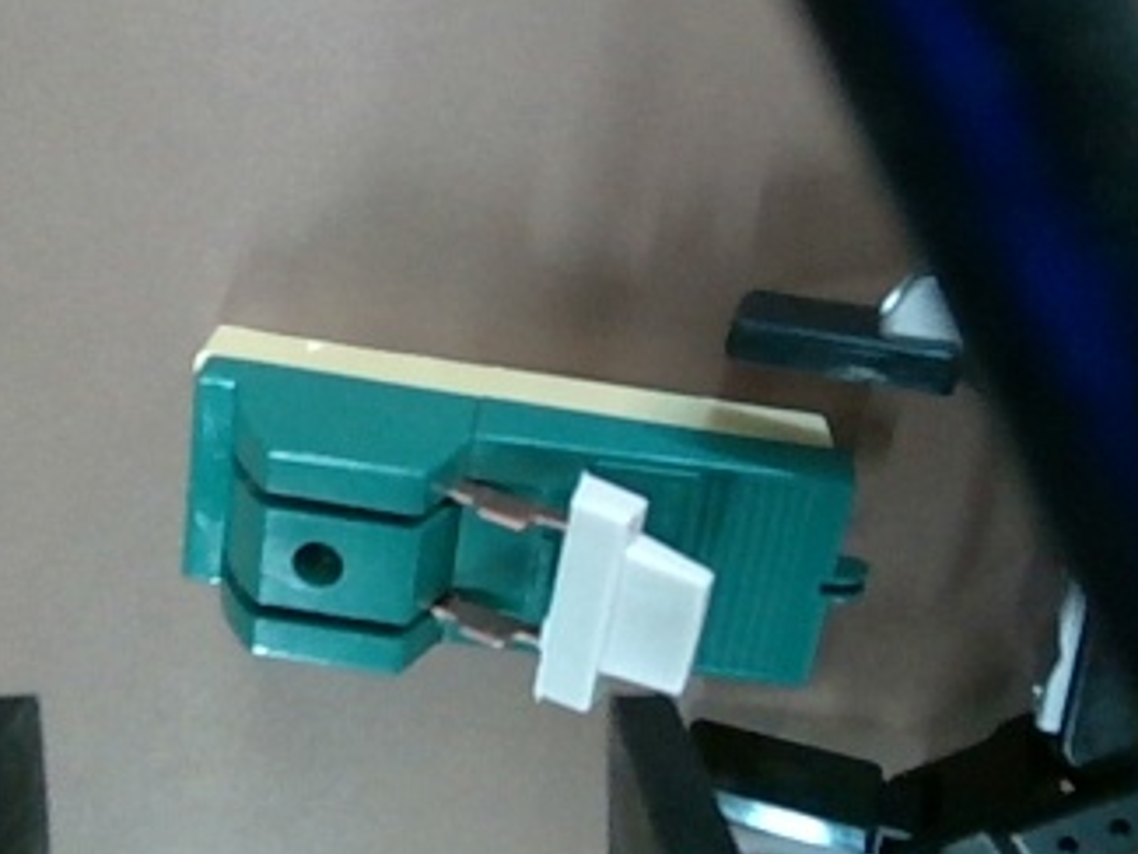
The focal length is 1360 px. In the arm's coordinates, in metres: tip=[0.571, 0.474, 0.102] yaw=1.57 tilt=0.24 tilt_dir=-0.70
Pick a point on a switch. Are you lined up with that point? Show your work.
Switch: at (512, 551)
Going straight down, the gripper lands at: (399, 527)
Error right in the picture ~ 0.018 m
Error up in the picture ~ -0.011 m
Picture right, in the arm's axes = (cos(yaw), sin(yaw)) = (cos(1.57), sin(1.57)) = (0.001, 1.000)
Picture up, in the arm's axes = (-sin(yaw), cos(yaw)) = (-1.000, 0.001)
Move = error right * picture right + error up * picture up = 0.018 * (0.001, 1.000) + (-0.011) * (-1.000, 0.001) = (0.011, 0.018) m
New position = tip + move = (0.571, 0.474) + (0.011, 0.018) = (0.582, 0.492) m
Length of the move = sqrt(0.011**2 + 0.018**2) = 0.021 m
Lined up (within 0.02 m)? 0.021 >= 0.02, so no
